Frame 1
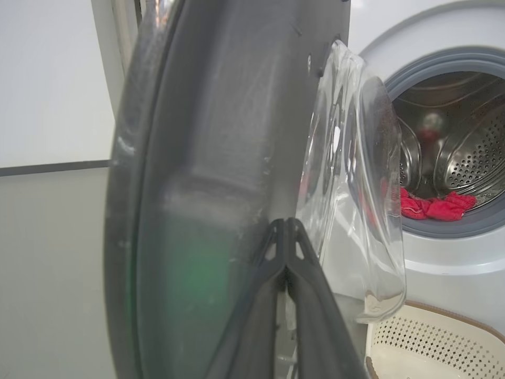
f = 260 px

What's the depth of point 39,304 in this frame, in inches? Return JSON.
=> {"result_in": 28.4}
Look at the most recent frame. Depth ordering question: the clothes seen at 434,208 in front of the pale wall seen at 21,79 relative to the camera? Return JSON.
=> {"result": true}
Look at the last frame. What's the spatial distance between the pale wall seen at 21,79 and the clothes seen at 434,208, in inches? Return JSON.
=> {"result_in": 73.9}
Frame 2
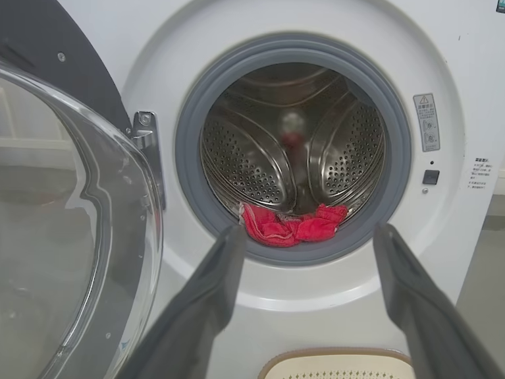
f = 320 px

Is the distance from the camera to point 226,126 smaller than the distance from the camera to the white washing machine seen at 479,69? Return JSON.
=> {"result": false}
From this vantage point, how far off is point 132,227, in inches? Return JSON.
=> {"result_in": 13.5}
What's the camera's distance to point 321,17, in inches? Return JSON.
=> {"result_in": 15.1}
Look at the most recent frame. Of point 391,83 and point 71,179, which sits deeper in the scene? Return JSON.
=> {"result": "point 391,83"}
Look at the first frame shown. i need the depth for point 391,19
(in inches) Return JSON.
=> {"result_in": 14.5}
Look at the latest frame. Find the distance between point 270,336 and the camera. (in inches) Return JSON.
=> {"result_in": 21.6}
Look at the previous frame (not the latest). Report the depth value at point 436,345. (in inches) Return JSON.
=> {"result_in": 20.2}
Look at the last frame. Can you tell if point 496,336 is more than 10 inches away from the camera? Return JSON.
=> {"result": true}
